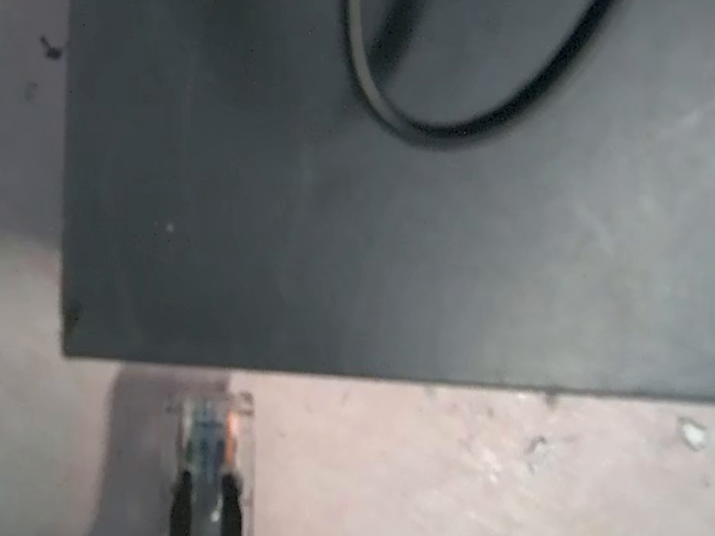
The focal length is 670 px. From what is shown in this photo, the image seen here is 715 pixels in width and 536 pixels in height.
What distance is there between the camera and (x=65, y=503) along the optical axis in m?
0.093

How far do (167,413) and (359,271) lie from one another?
3.8 centimetres

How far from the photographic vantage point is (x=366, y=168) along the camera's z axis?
0.072 metres

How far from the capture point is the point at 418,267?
76 mm

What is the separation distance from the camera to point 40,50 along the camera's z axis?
3.10 inches

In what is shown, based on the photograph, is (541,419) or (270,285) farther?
(541,419)

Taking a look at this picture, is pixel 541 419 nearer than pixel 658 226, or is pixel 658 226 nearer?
pixel 658 226

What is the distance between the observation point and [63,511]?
3.65 inches

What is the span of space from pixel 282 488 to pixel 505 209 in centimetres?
5.0

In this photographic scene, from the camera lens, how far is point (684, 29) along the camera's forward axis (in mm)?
77

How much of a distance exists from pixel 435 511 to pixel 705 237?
0.164ft

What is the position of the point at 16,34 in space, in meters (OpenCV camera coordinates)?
(-0.044, -0.028, 0.078)

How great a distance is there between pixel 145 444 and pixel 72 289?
34 millimetres

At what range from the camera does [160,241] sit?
2.69 inches

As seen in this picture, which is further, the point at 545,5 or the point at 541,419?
the point at 541,419

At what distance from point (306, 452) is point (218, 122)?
0.164 feet

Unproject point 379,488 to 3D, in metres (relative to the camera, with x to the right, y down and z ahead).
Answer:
(0.002, 0.029, 0.103)

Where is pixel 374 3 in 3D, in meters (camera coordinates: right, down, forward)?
(0.001, -0.025, 0.069)

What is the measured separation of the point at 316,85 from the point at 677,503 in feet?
0.268

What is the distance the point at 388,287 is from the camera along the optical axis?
2.96 inches

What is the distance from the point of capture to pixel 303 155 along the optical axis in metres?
0.070
